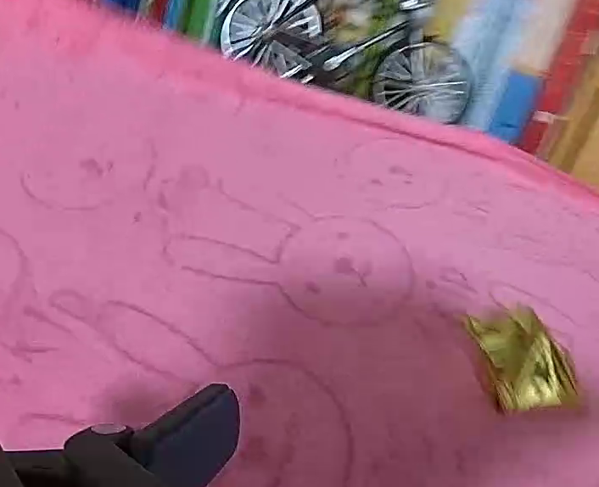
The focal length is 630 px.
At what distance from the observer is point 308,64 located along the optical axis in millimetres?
416

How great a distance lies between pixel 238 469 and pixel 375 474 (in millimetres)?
45

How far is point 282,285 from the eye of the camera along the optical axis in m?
0.26

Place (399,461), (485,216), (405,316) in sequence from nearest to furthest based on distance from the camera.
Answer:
(399,461)
(405,316)
(485,216)

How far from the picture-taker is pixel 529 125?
15.92 inches

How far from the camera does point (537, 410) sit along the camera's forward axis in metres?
0.23

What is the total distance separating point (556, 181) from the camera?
384 millimetres

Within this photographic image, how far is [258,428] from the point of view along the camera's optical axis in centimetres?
20.3

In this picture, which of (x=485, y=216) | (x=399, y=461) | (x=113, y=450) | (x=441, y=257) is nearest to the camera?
(x=113, y=450)

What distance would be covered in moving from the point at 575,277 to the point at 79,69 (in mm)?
313

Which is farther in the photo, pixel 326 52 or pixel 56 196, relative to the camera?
pixel 326 52

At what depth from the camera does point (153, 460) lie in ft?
0.32

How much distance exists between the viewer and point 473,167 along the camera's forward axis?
379 mm

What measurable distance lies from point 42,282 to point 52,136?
0.10 metres

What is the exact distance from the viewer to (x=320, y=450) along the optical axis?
0.20 metres

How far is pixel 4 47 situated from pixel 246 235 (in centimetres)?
22.4

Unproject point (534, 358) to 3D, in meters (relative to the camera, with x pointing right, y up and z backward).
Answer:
(0.088, -0.045, -0.228)

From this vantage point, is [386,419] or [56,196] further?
[56,196]

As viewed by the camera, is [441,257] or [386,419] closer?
[386,419]

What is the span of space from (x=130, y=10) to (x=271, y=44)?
0.12 meters

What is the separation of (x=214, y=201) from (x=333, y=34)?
7.22 inches

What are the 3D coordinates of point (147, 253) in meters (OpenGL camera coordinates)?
(-0.063, -0.004, -0.257)

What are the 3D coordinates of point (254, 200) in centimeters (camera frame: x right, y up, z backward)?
(-2.2, 2.0, -30.2)
